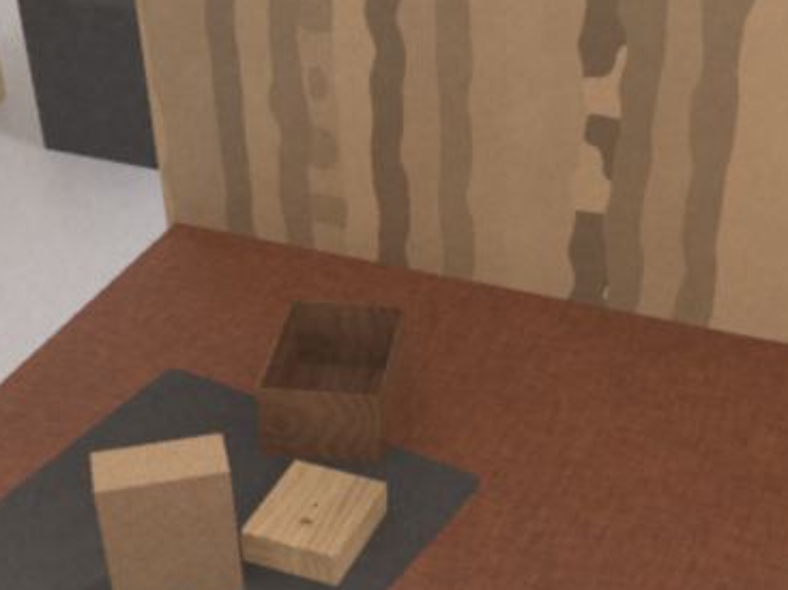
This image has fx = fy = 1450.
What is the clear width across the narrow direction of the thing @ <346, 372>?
approx. 10 cm
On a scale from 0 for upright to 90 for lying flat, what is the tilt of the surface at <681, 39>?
approx. 0°
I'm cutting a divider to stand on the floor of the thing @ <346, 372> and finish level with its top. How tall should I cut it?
approx. 7 cm
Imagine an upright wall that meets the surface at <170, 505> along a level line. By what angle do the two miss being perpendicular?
approx. 90°
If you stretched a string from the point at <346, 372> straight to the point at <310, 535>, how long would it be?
approx. 27 cm
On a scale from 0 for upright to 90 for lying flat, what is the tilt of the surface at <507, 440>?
approx. 90°
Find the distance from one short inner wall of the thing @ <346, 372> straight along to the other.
approx. 14 cm
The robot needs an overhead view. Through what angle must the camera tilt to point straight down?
approx. 58°
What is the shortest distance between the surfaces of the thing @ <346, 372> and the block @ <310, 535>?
approx. 4 cm
